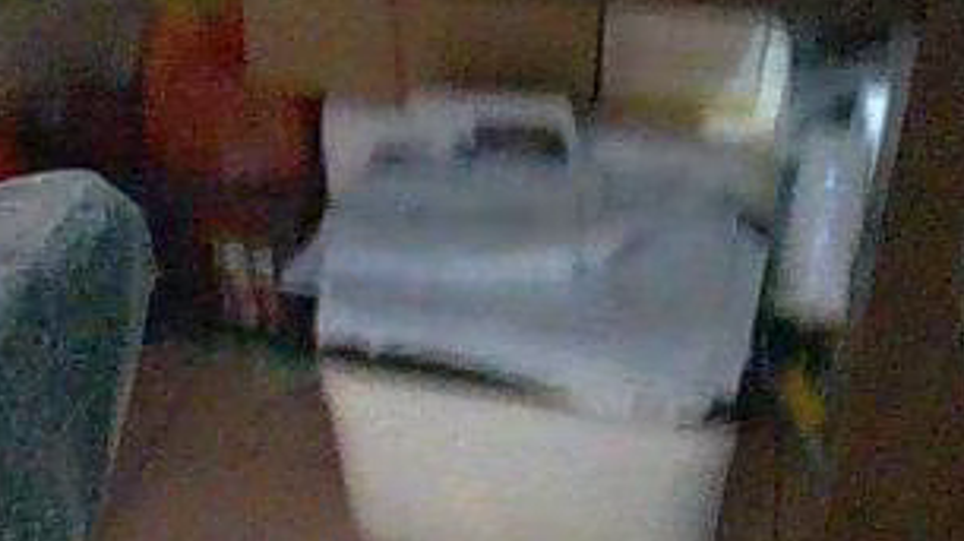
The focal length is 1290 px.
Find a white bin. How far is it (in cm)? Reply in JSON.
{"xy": [459, 469], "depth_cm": 100.9}
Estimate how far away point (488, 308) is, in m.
0.943
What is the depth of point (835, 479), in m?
0.640
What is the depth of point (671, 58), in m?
1.072
